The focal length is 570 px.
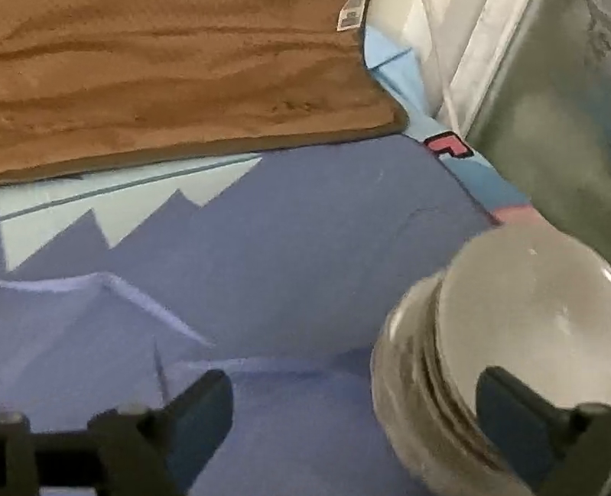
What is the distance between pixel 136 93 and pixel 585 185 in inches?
15.21

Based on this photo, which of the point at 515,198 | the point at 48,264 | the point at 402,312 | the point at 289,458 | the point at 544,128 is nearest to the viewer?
the point at 289,458

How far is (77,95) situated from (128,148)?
6.8 cm

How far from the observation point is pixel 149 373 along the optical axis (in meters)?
0.211

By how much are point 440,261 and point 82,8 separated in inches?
10.67

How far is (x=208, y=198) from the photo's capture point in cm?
29.8

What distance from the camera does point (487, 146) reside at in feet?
1.826

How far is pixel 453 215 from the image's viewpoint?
334mm

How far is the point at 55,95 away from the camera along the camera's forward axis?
332 millimetres

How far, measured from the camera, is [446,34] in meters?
0.505

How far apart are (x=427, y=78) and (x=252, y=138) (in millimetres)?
257

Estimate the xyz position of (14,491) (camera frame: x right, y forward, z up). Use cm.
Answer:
(-4.3, 6.9, -3.5)

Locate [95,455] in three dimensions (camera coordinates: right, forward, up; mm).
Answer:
(-37, 89, -35)

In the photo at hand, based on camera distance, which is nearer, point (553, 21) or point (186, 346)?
point (186, 346)

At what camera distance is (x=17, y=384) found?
193 millimetres

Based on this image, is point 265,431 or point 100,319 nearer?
point 265,431

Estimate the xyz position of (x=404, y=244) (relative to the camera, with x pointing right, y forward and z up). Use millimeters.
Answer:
(53, 303, 2)

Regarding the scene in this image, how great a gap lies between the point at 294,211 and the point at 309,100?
135 millimetres

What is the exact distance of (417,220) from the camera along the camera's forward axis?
0.322 metres

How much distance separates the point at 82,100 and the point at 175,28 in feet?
0.280

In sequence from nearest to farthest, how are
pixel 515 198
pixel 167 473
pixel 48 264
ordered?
pixel 167 473, pixel 48 264, pixel 515 198

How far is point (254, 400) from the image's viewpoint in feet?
0.688

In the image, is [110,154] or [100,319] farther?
[110,154]
